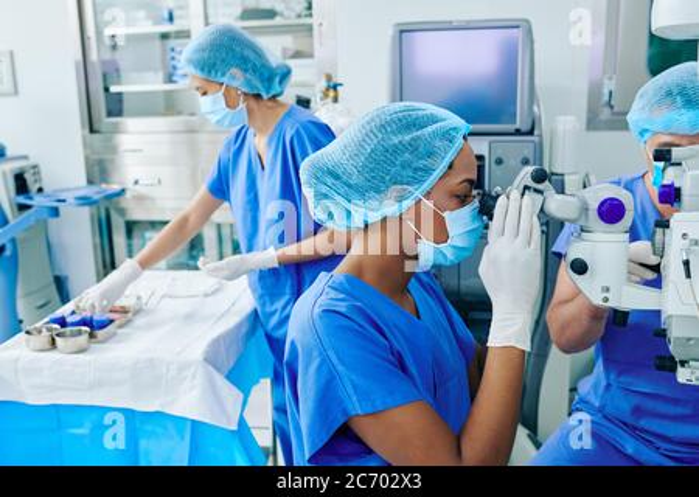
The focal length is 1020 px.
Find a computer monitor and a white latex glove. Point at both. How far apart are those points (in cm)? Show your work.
Computer monitor: at (469, 72), depth ≈ 282.6 cm
White latex glove: at (513, 271), depth ≈ 162.8 cm
Offset in the image plane ≈ 53.1 cm
Depth offset = 282.6 − 162.8 = 119.8 cm
Straight-line distance = √(offset in the image plane² + depth offset²) = √(53.1² + 119.8²) = 131.0 cm
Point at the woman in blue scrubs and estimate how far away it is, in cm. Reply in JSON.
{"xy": [249, 190], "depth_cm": 251.3}
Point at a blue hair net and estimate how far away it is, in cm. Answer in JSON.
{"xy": [381, 165], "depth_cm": 167.5}
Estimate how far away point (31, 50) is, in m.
3.671
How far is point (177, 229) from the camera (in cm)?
263.9
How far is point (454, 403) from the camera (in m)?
1.733
